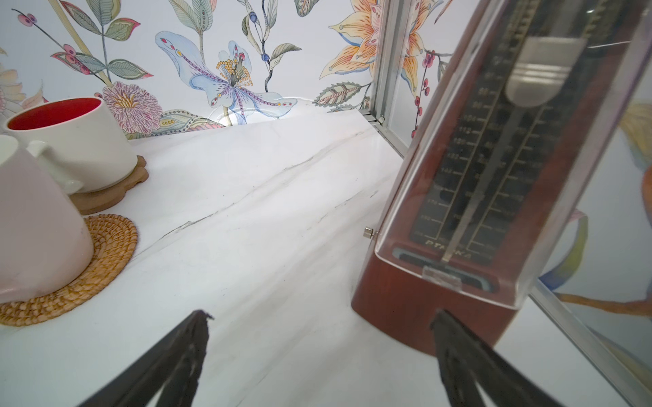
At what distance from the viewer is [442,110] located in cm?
10.0

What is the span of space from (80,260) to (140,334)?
8.9 cm

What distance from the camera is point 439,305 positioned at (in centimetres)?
13.7

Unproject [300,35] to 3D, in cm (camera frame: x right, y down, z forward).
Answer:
(-3.1, -26.3, 40.3)

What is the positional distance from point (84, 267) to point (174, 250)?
0.07 m

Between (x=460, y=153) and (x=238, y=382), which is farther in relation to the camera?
(x=238, y=382)

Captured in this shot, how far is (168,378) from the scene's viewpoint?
78 mm

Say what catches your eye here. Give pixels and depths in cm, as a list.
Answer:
- metronome (494, 176): 10.2 cm
- rattan coaster (88, 275): 20.1 cm

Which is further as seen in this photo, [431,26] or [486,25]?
[431,26]

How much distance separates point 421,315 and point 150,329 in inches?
7.76

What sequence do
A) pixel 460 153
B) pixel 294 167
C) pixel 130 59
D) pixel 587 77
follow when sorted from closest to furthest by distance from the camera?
pixel 587 77 → pixel 460 153 → pixel 294 167 → pixel 130 59

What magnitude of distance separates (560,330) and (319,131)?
0.35 metres

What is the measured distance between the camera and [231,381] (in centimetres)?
15.1

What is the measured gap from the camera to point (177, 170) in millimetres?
318

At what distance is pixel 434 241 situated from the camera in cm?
13.2

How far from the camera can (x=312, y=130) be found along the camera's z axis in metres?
0.40

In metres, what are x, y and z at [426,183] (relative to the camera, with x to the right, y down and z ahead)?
(0.056, -0.006, 0.118)

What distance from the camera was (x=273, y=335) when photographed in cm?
17.0
